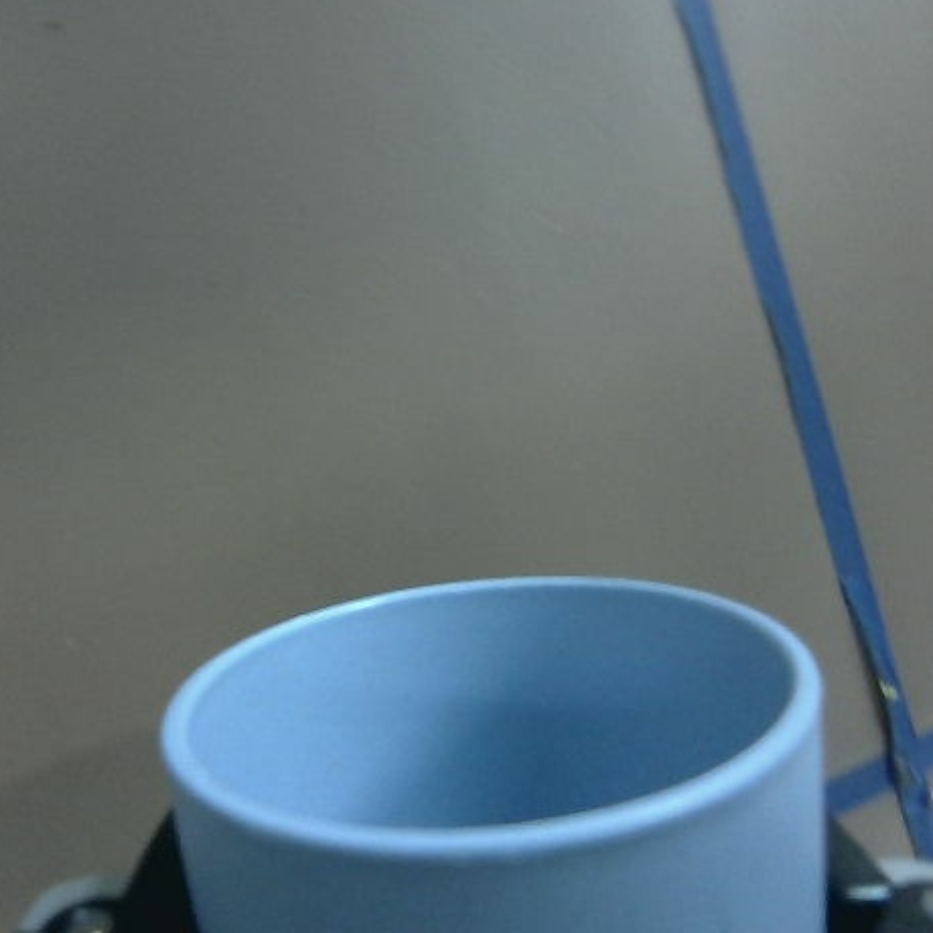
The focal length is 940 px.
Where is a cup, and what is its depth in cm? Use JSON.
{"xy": [504, 755], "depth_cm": 14.3}
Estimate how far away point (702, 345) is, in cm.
23.3
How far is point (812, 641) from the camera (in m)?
0.240
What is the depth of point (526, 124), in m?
0.221
